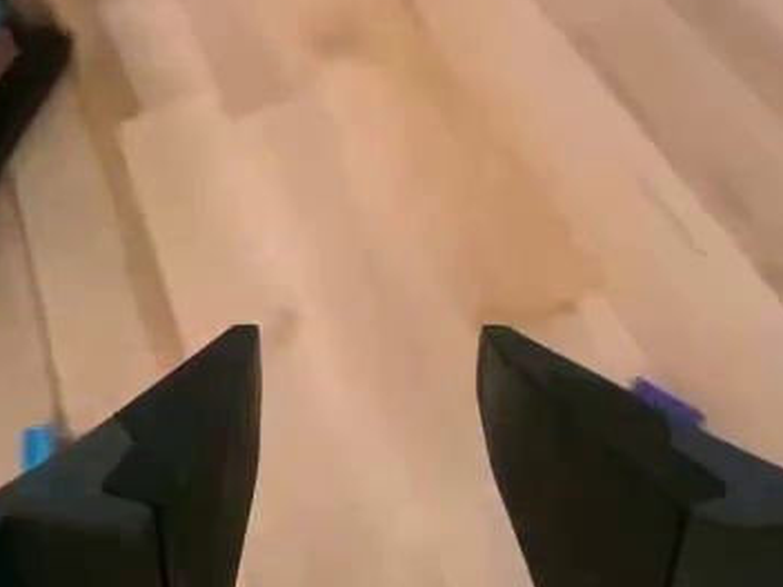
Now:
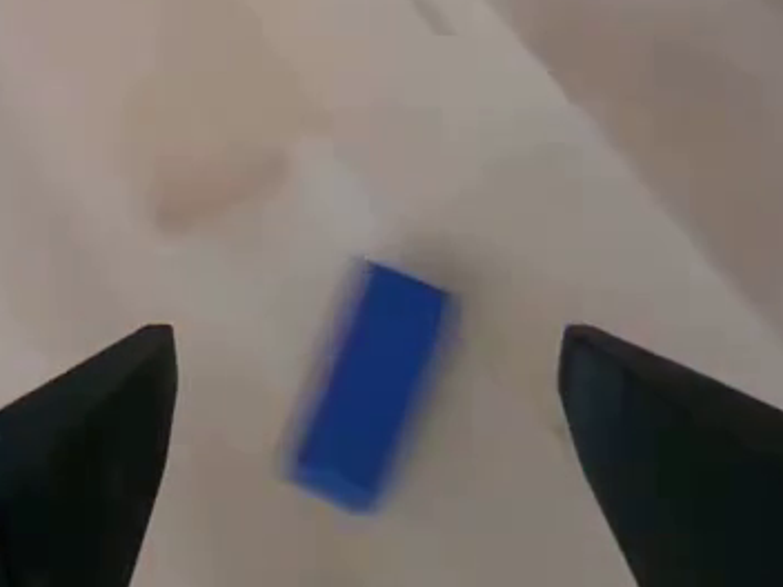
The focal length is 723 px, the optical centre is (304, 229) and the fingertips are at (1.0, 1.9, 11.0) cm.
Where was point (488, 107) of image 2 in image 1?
[730, 307]
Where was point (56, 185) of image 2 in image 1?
[402, 283]
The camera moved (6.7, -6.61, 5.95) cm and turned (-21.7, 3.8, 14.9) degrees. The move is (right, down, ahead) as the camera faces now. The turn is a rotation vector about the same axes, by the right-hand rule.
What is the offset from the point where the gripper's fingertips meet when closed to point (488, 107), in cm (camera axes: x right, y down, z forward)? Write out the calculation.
In image 1: (730, 307)
Lens distortion: small
Without the rotation = (730, 307) rotated by (21.7, -3.8, -14.9) degrees = (661, -78)
Shift in y = -78 − 107 = -185 px
Pixels from centre = -78 − 229 = -307 px
Depth = (focal length × move down − pixels from centre × move ahead) / shift = (723 × (-6.61) − (-307) × 5.95) / (-185) = (-4779.03 − (-1826.65)) / (-185) = -2952.38 / (-185) = 16.0 cm
Right of the camera = (x − centre x) × depth / focal length = (488 − 304) × 16.0 / 723 = 4.1 cm
Down from the camera = (y − centre y) × depth / focal length = (107 − 229) × 16.0 / 723 = -2.7 cm
Offset = (right, down, depth) − fingertips = (4.1, -2.7, 16.0) − (1.0, 1.9, 11.0) = (3.1, -4.6, 5.0) cm
Between the fingers? no
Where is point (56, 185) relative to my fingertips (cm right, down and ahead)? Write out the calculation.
In image 1: (402, 283)
Lens distortion: small
Without the rotation = (402, 283) rotated by (21.7, -3.8, -14.9) degrees = (331, -17)
Shift in x = 331 − 56 = 275 px
Pixels from centre = 331 − 304 = 27 px
Depth = (focal length × move right − pixels from centre × move ahead) / shift = (723 × 6.7 − 27 × 5.95) / 275 = (4844.1 − 160.65) / 275 = 4683.45 / 275 = 17.0 cm
Right of the camera = (x − centre x) × depth / focal length = (56 − 304) × 17.0 / 723 = -5.8 cm
Down from the camera = (y − centre y) × depth / focal length = (185 − 229) × 17.0 / 723 = -1.0 cm
Offset = (right, down, depth) − fingertips = (-5.8, -1.0, 17.0) − (1.0, 1.9, 11.0) = (-6.8, -2.9, 6.0) cm
Between the fingers? no
